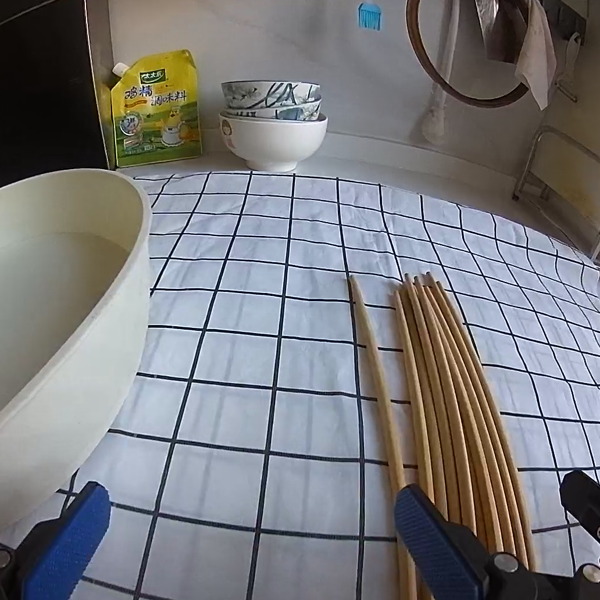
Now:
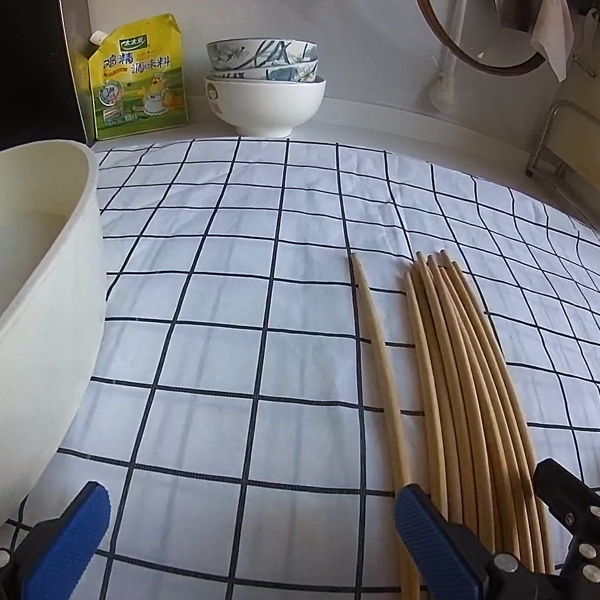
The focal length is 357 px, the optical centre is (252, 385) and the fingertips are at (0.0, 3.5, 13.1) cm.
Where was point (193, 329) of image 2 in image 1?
[220, 336]
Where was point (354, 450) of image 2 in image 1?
[354, 429]
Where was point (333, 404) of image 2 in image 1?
[336, 394]
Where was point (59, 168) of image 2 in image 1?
[101, 195]
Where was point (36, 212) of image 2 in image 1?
[76, 232]
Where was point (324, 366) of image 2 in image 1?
[328, 365]
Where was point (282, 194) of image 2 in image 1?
[290, 224]
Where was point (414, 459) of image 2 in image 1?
[402, 437]
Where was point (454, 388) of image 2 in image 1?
[435, 382]
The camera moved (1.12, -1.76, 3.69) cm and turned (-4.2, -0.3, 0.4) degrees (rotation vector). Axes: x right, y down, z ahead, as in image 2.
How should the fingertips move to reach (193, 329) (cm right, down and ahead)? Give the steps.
Match in image 1: (220, 336)
Lens distortion: small
With the camera's turn undone = (220, 336) rotated by (4.2, 0.3, -0.4) degrees = (221, 309)
Disparity in x = 221 - 193 = 28 px
Pixels from centre = 221 - 252 = -31 px
Depth = (focal length * move right - pixels from centre * move ahead) / disparity = (357 * 1.12 - (-31) * 3.69) / 28 = (399.84 - (-114.39)) / 28 = 514.23 / 28 = 18.4 cm
Right of the camera = (x - centre x) * depth / focal length = (193 - 252) * 18.4 / 357 = -3.0 cm
Down from the camera = (y - centre y) * depth / focal length = (329 - 385) * 18.4 / 357 = -2.9 cm
From the fingertips = (right, down, depth) - fingertips = (-3.0, -2.9, 18.4) - (0.0, 3.5, 13.1) = (-3.0, -6.4, 5.3) cm
Is that point where the fingertips would close? no
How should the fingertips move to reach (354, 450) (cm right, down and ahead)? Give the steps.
Match in image 1: (354, 429)
Lens distortion: small
With the camera's turn undone = (354, 429) rotated by (4.2, 0.3, -0.4) degrees = (356, 402)
Disparity in y = 402 - 450 = -48 px
Pixels from centre = 402 - 385 = 17 px
Depth = (focal length * move down - pixels from centre * move ahead) / disparity = (357 * (-1.76) - 17 * 3.69) / (-48) = (-628.32 - 62.73) / (-48) = -691.05 / (-48) = 14.4 cm
Right of the camera: about 4.3 cm
Down from the camera: about 2.7 cm
From the fingertips = (right, down, depth) - fingertips = (4.3, 2.7, 14.4) - (0.0, 3.5, 13.1) = (4.3, -0.8, 1.3) cm
Is that point where the fingertips would close? maybe
